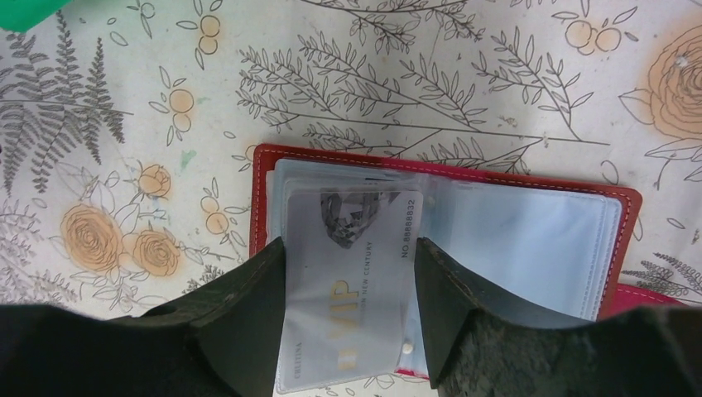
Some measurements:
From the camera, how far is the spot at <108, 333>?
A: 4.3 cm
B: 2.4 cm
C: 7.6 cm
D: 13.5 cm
A: 4.3 cm
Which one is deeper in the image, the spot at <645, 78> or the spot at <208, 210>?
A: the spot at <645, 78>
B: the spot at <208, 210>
B: the spot at <208, 210>
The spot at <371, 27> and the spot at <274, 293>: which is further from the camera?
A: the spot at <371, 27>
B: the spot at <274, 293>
A: the spot at <371, 27>
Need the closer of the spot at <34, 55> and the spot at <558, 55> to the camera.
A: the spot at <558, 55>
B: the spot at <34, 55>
A: the spot at <558, 55>
